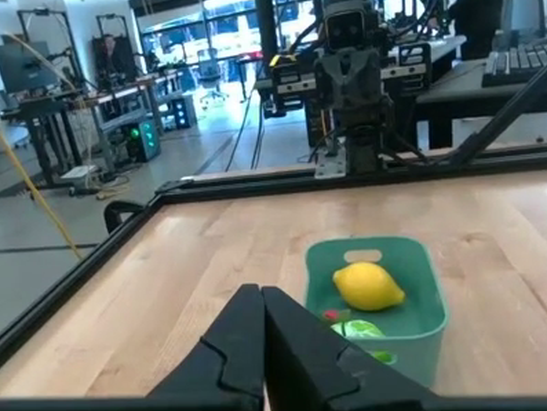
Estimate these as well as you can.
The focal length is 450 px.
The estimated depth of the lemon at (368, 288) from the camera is 38.8 cm.
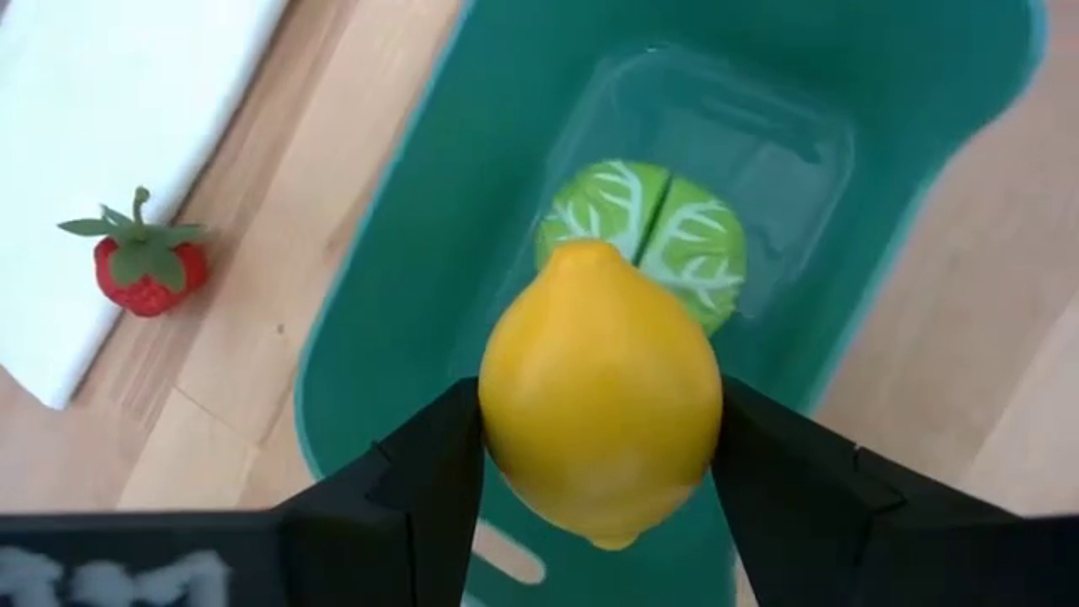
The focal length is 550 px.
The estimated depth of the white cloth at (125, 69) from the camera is 21.2 cm.
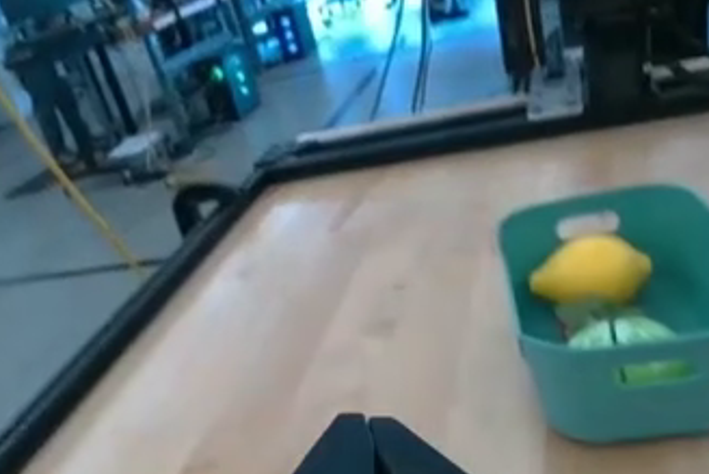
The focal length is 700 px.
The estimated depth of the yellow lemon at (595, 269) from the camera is 37.1 cm.
